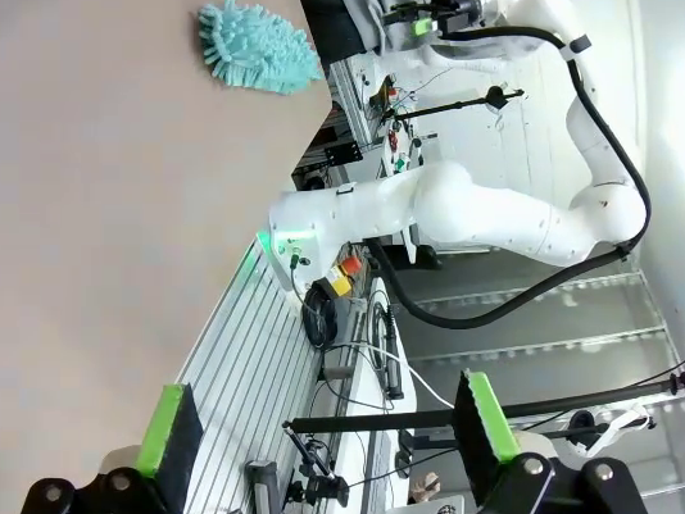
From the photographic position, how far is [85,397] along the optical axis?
0.280 m

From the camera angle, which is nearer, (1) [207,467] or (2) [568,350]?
(1) [207,467]

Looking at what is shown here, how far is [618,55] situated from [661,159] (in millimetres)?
824

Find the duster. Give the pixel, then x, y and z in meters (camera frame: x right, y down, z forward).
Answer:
(257, 45), at (-0.104, -0.265, 0.533)

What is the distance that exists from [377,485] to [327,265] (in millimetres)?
509

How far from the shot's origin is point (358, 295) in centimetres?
137.8

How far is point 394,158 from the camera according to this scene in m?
2.265

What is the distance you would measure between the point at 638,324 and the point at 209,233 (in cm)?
378.8

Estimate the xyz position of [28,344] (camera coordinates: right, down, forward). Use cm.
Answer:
(-19.7, 5.4, 24.3)

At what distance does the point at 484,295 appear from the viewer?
366.7 centimetres

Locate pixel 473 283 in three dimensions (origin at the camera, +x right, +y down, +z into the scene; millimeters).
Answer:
(1099, 220, 3781)

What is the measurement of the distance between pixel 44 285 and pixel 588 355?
3677 mm

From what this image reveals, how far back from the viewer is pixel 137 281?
353mm

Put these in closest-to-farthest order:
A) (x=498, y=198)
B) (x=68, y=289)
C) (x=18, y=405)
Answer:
1. (x=18, y=405)
2. (x=68, y=289)
3. (x=498, y=198)

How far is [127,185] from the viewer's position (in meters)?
0.354

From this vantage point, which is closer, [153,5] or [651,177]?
[153,5]

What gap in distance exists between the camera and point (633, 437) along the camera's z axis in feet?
8.468

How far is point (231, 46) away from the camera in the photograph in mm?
490
